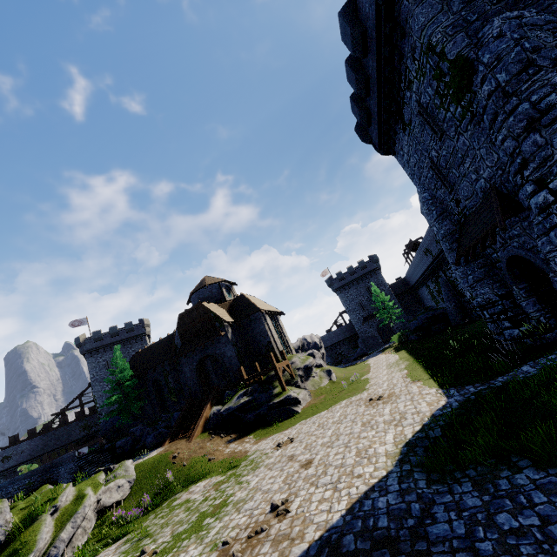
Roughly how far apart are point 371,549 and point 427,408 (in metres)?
6.90

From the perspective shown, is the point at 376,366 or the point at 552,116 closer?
the point at 552,116

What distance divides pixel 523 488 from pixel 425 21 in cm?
1345

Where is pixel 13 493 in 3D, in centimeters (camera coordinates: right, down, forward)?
(-2253, 1831, 2367)

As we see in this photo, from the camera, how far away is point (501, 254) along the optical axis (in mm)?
12438

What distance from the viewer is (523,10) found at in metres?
8.35

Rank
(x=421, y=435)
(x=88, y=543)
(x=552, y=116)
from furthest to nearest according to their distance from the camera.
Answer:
(x=88, y=543), (x=421, y=435), (x=552, y=116)

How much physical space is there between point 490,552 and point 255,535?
17.4ft

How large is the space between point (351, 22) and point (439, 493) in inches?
682

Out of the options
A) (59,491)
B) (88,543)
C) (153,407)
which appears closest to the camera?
(88,543)

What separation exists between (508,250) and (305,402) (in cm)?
1704

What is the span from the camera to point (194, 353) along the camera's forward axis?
28625 millimetres

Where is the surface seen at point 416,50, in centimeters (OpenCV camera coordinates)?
(524, -865, 1059)

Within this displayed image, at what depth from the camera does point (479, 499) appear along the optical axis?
5.42m

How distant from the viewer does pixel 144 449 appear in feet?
74.8

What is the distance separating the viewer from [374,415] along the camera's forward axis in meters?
12.2

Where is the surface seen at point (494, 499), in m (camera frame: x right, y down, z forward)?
(4.09, 4.19, 5.27)

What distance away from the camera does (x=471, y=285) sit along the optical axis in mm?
15086

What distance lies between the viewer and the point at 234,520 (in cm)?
838

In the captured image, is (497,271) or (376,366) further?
(376,366)

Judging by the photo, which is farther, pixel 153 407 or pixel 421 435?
pixel 153 407

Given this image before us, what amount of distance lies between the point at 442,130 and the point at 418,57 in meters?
2.89

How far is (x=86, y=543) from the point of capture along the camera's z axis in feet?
41.6
